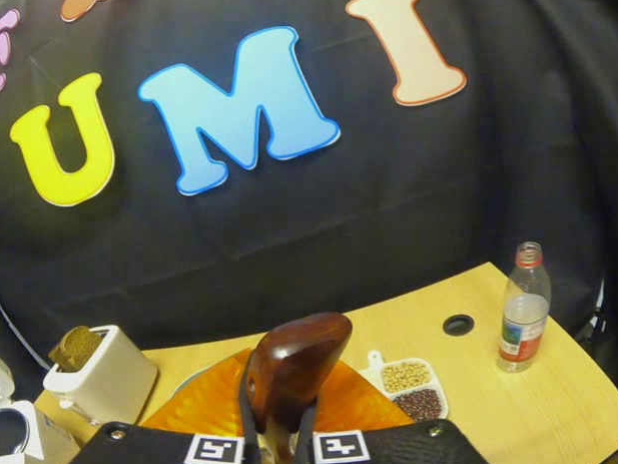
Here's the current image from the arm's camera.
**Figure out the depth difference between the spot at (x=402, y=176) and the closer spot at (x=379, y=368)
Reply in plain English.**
Approximately 15.0 cm.

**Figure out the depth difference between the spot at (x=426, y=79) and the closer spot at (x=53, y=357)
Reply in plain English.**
Approximately 16.9 cm.

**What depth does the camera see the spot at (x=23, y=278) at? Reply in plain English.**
It's 61.0 cm away.

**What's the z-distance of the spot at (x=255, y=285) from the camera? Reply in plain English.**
Depth: 67.2 cm.

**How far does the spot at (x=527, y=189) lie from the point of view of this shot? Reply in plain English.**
It's 61.5 cm away.

